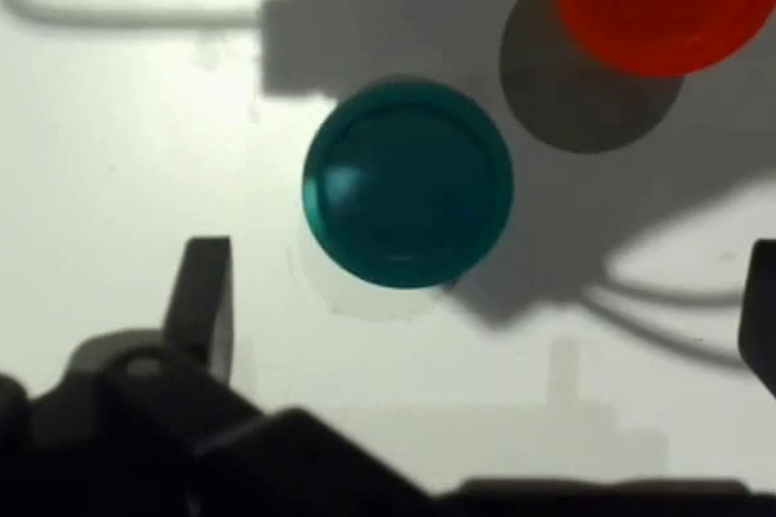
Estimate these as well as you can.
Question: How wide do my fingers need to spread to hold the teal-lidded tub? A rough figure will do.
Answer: 5 centimeters

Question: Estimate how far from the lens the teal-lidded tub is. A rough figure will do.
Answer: 23 centimeters

